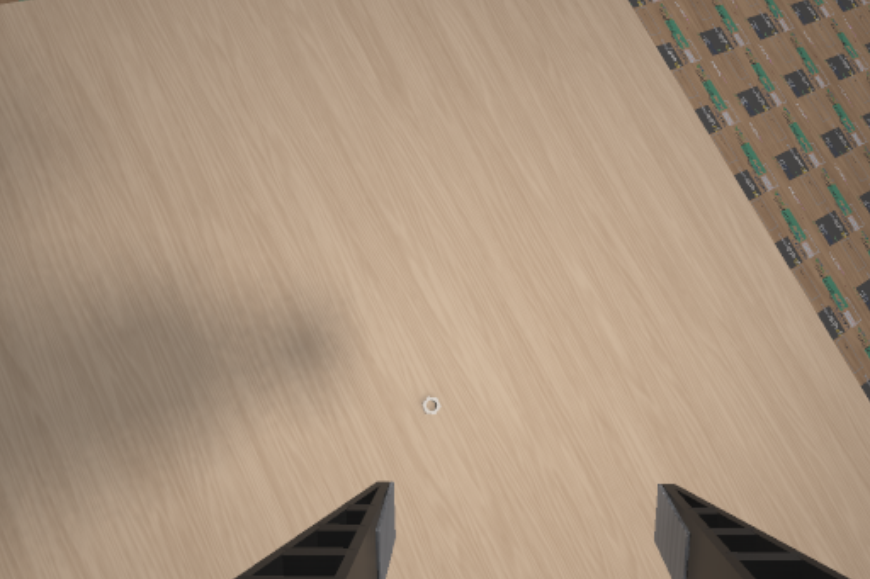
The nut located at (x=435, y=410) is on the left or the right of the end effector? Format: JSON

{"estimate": "left"}

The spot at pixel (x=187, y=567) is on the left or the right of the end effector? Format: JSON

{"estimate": "left"}

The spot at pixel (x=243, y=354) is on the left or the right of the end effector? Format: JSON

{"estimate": "left"}

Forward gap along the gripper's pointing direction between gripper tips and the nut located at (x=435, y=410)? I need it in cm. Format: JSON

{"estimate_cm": 28.1}

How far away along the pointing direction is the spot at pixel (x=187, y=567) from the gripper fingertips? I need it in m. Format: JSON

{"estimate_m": 0.194}

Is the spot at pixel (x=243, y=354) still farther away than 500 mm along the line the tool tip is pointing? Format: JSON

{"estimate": false}

